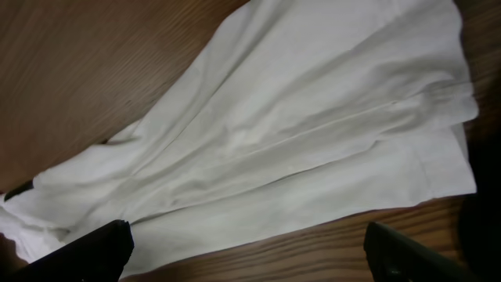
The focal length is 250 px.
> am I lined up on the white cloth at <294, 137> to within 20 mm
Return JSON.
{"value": false}
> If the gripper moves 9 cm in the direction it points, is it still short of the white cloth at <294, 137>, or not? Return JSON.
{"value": true}
